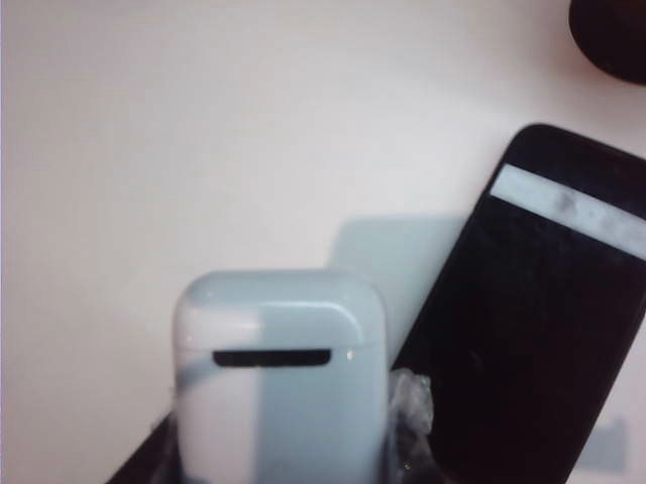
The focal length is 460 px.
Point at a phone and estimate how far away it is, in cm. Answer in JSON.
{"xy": [535, 323], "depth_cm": 19.7}
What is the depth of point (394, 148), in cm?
24.6
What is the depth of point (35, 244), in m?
0.28
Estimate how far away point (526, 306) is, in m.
0.20
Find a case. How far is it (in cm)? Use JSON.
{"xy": [281, 378], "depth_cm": 8.7}
